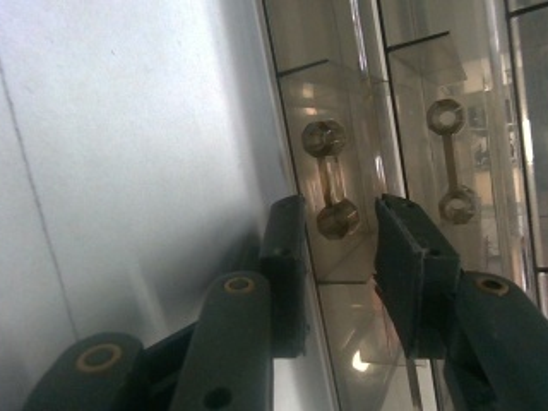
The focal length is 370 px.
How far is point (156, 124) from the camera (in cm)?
8.0
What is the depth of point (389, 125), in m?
0.096
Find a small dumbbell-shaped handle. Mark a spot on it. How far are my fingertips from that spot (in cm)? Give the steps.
Where the fingertips would meet: pixel (338, 226), depth: about 11.2 cm
Small dumbbell-shaped handle: pixel (324, 134), depth: about 9.9 cm
Ahead = object depth - fingertip depth = 9.9 - 11.2 = -1.3 cm
Right of the fingertips: about -0.5 cm
Down from the fingertips: about -2.5 cm
Total distance = sqrt(ahead^2 + right^2 + down^2) = sqrt((-1.3)^2 + (-0.5)^2 + (-2.5)^2) = 2.9 cm
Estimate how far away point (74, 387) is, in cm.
4.7
